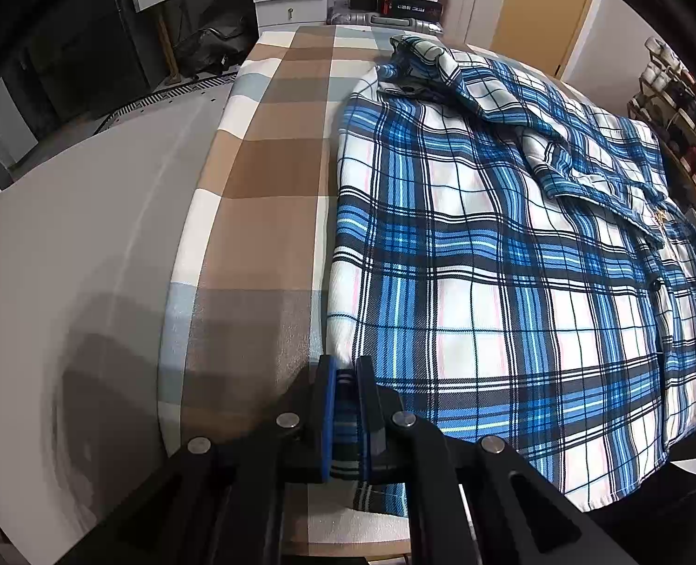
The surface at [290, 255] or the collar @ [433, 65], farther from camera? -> the collar @ [433, 65]
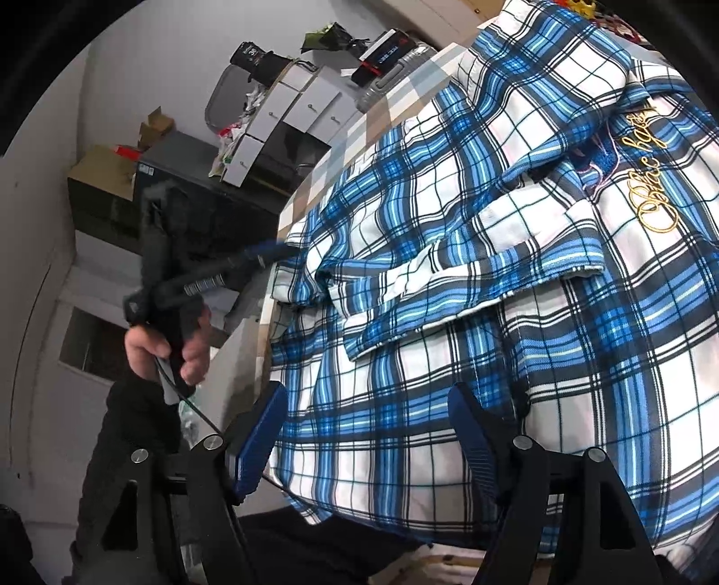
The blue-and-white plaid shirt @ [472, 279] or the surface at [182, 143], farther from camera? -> the surface at [182, 143]
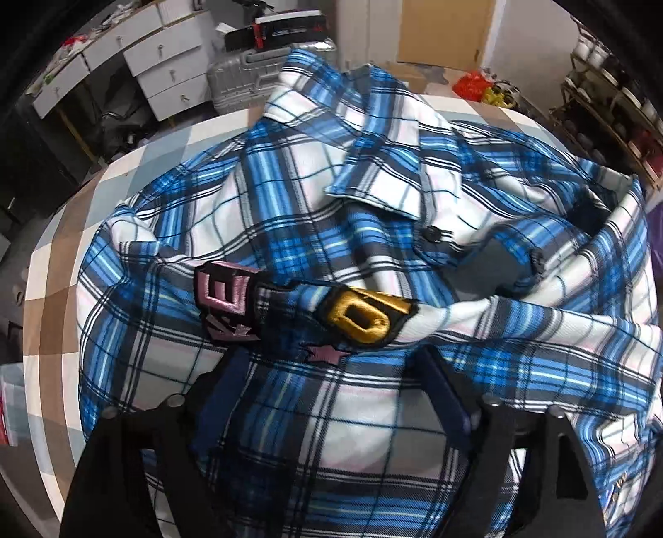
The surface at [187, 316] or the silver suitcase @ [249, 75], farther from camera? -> the silver suitcase @ [249, 75]
